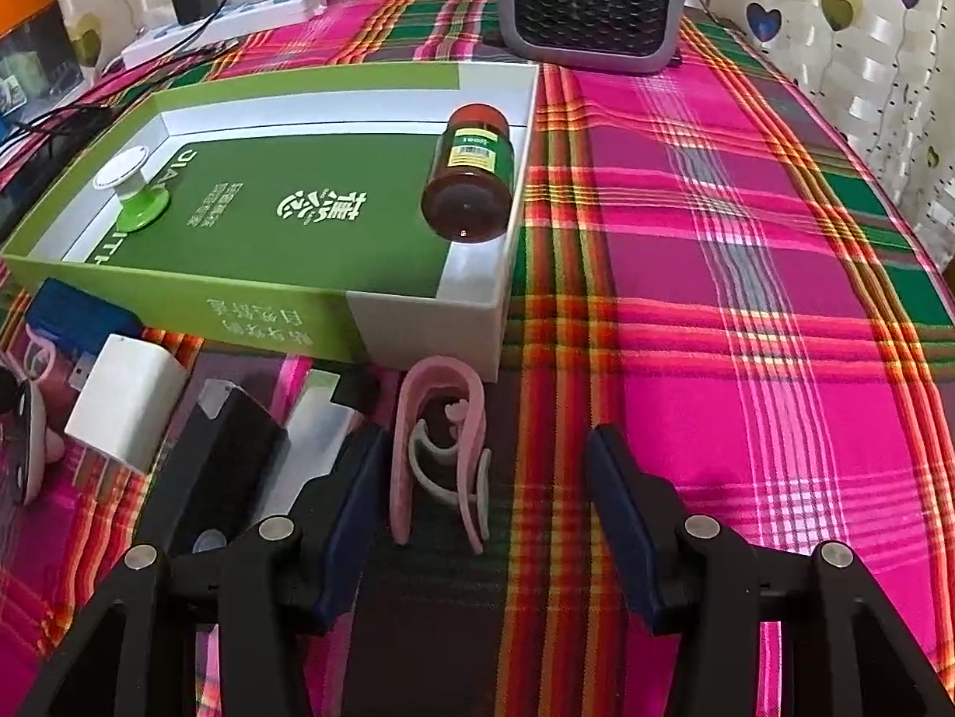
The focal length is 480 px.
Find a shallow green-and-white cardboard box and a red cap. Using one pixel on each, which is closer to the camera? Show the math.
Shallow green-and-white cardboard box: at (425, 312), depth ≈ 11.7 cm
Red cap: at (478, 115), depth ≈ 17.5 cm
Comparison: 11.7 < 17.5
Answer: shallow green-and-white cardboard box
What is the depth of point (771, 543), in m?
0.103
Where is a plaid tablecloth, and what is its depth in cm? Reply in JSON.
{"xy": [760, 275], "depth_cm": 16.2}
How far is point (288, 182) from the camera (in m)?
0.202
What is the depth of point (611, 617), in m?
0.096
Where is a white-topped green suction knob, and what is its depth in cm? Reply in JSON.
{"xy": [134, 186], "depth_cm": 17.8}
